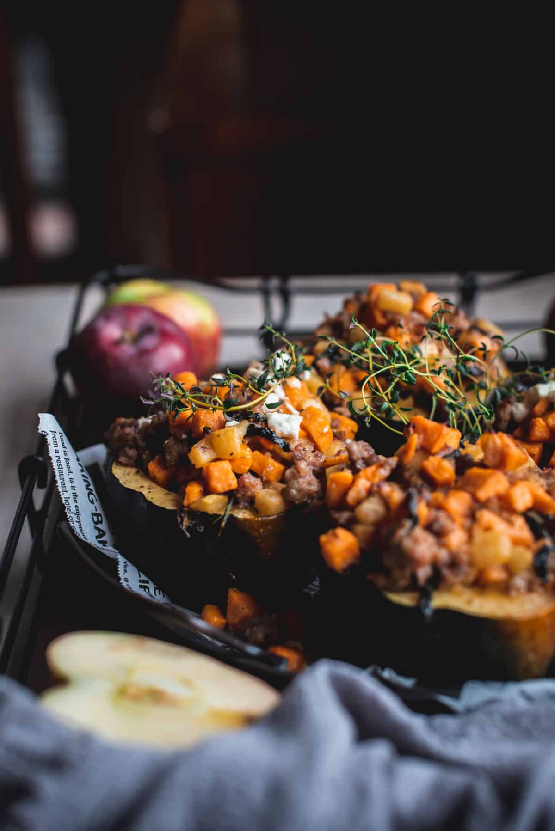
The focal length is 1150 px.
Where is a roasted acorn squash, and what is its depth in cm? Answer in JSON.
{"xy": [211, 541], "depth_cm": 50.4}
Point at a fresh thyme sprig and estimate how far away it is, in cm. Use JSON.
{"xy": [233, 383], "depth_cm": 54.5}
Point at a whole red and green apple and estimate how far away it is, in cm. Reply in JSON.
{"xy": [127, 355], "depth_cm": 65.4}
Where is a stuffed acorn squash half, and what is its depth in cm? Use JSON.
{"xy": [226, 480], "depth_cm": 50.0}
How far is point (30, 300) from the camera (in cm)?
89.4
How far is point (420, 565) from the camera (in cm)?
44.6
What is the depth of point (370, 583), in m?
0.460
